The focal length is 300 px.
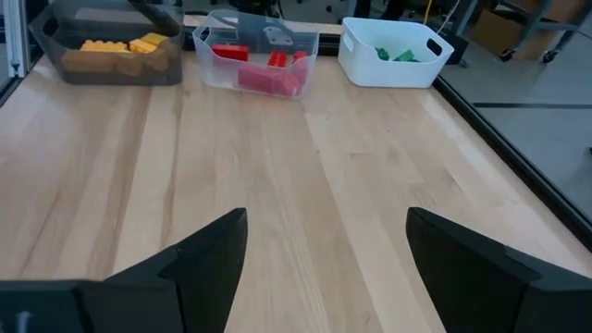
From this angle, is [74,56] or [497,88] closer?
[74,56]

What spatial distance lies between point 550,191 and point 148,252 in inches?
19.49

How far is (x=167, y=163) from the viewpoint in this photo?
0.356 meters

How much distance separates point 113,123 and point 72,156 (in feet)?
0.225

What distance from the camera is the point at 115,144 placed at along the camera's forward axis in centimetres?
36.5

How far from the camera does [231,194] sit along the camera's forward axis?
336 millimetres

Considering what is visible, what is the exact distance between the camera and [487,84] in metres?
2.526

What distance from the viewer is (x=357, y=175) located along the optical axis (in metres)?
0.388

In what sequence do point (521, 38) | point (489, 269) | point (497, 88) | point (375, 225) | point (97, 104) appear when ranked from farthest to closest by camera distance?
1. point (521, 38)
2. point (497, 88)
3. point (97, 104)
4. point (375, 225)
5. point (489, 269)

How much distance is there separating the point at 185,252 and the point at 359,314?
9.28 inches

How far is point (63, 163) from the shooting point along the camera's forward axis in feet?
1.098

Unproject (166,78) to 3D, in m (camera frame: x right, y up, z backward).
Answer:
(-0.202, 0.140, -0.461)

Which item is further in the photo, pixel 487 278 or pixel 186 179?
pixel 186 179

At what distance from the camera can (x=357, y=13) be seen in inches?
99.37

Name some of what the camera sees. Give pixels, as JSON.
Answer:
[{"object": "clear tray", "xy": [258, 56]}]

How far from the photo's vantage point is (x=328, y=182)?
372 mm

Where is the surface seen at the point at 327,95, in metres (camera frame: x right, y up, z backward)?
(0.052, 0.125, -0.514)

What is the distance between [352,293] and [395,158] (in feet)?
0.700
